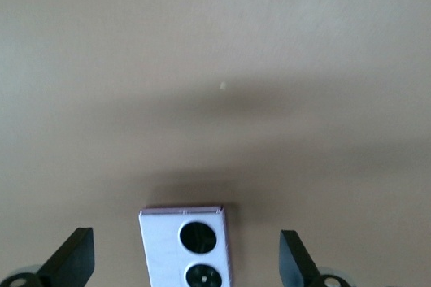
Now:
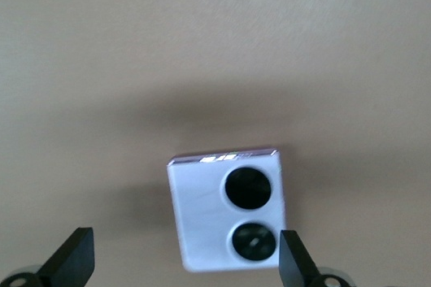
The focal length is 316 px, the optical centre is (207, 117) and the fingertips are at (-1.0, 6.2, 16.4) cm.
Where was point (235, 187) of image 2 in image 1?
[189, 235]
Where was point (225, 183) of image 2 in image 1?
[180, 232]
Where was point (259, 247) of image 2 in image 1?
[208, 283]
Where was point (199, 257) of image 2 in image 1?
out of view
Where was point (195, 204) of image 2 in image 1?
[158, 246]
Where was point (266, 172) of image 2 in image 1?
[212, 226]
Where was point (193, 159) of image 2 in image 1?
[157, 212]
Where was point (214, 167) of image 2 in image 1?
[172, 219]
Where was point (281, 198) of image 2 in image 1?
[225, 247]
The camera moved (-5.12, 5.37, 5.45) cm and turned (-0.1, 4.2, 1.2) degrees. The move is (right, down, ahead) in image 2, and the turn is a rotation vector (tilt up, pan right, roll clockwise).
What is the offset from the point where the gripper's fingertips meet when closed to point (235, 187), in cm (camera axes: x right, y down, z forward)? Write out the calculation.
Match in image 1: (189, 235)
Lens distortion: small
Without the rotation = (189, 235) rotated by (0.1, -4.2, -1.2) degrees = (168, 236)
Parallax in x = 168 - 235 = -67 px
Pixels from centre = 168 - 207 = -39 px
Depth = (focal length · move right - pixels from centre · move ahead) / parallax = (316 · (-5.12) - (-39) · 5.45) / (-67) = (-1617.92 - (-212.55)) / (-67) = -1405.37 / (-67) = 21.0 cm
Right of the camera = (x - centre x) · depth / focal length = (235 - 207) · 21.0 / 316 = 1.9 cm
Down from the camera = (y - centre y) · depth / focal length = (187 - 117) · 21.0 / 316 = 4.7 cm
Offset = (right, down, depth) - fingertips = (1.9, 4.7, 21.0) - (-1.0, 6.2, 16.4) = (2.9, -1.5, 4.6) cm
Between the fingers? no
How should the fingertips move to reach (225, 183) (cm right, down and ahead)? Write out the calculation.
Match in image 1: (180, 232)
Lens distortion: small
Without the rotation = (180, 232) rotated by (0.1, -4.2, -1.2) degrees = (159, 233)
Parallax in x = 159 - 225 = -66 px
Pixels from centre = 159 - 207 = -48 px
Depth = (focal length · move right - pixels from centre · move ahead) / parallax = (316 · (-5.12) - (-48) · 5.45) / (-66) = (-1617.92 - (-261.6)) / (-66) = -1356.32 / (-66) = 20.6 cm
Right of the camera = (x - centre x) · depth / focal length = (225 - 207) · 20.6 / 316 = 1.2 cm
Down from the camera = (y - centre y) · depth / focal length = (183 - 117) · 20.6 / 316 = 4.3 cm
Offset = (right, down, depth) - fingertips = (1.2, 4.3, 20.6) - (-1.0, 6.2, 16.4) = (2.2, -1.9, 4.2) cm
Between the fingers? no
